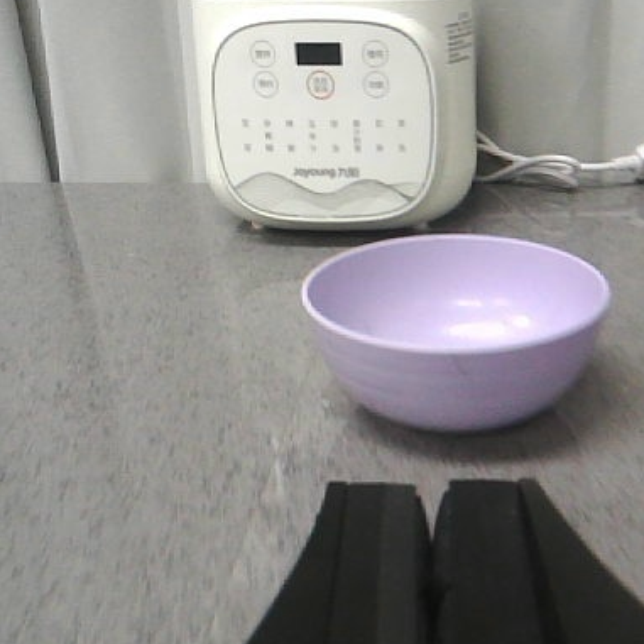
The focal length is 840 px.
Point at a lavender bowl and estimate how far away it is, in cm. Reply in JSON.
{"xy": [448, 330], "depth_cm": 41.6}
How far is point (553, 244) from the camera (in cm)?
59.5
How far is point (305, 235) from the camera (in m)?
0.617
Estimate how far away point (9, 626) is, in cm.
26.6
